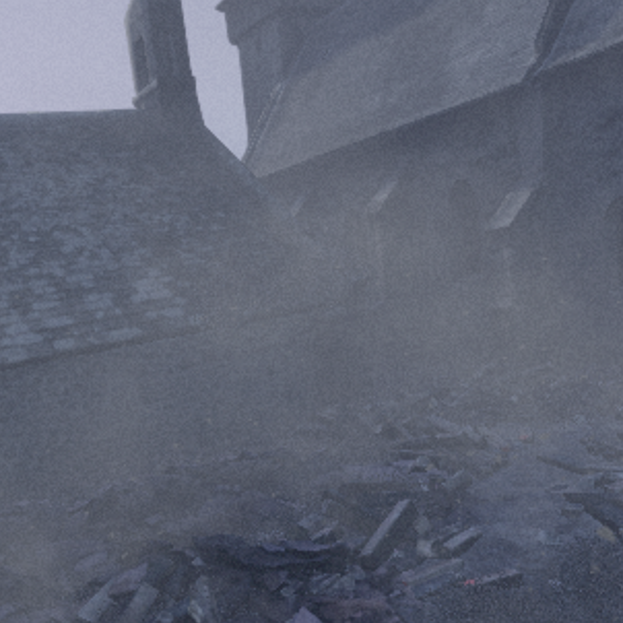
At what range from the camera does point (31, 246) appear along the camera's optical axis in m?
14.3

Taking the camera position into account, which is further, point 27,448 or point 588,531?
point 27,448

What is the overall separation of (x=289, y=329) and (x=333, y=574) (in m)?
8.71

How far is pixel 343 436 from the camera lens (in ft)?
42.9

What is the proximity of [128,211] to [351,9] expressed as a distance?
49.0 feet

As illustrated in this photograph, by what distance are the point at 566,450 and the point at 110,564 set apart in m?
8.10

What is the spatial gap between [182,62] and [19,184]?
720cm

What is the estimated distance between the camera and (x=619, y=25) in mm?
16349

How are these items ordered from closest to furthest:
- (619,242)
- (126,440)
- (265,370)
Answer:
(126,440)
(265,370)
(619,242)

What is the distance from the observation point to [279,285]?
15809mm

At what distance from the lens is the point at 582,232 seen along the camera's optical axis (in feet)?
56.9

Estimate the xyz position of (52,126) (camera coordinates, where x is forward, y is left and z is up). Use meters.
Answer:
(18.42, 7.38, 5.16)

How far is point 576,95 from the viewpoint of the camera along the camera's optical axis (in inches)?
674

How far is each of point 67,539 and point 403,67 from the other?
1790cm

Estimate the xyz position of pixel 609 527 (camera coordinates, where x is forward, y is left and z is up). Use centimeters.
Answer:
(870, -360, -273)

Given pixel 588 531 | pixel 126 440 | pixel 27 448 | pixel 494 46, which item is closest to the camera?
pixel 588 531

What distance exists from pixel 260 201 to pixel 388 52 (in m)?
7.85

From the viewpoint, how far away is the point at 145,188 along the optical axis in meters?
17.5

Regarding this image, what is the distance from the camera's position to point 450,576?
762 centimetres

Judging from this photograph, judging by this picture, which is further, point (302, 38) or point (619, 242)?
point (302, 38)

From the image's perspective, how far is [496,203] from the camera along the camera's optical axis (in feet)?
61.0

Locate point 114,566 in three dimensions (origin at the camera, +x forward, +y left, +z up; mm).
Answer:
(7637, 2464, -3188)

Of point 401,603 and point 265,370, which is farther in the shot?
point 265,370
